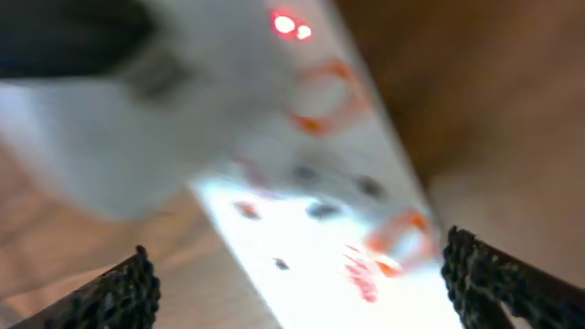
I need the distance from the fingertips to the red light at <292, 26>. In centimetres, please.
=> ~7.5 centimetres
